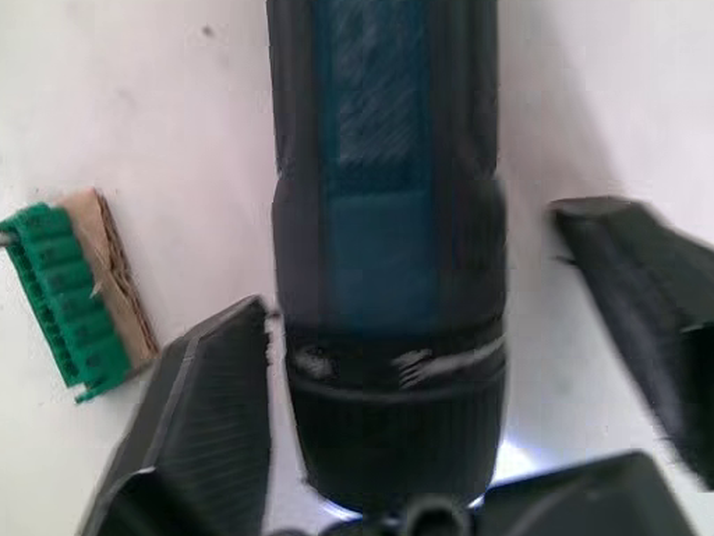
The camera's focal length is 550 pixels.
Of the two, the surface at (474, 311) and the surface at (115, 405), which is closest to the camera? The surface at (474, 311) is closer to the camera.
How far into the scene is the surface at (465, 27), counting from the camera? Round it. Close to 0.07 metres.
is the surface at (653, 34) nearer to camera compared to the surface at (6, 164) yes
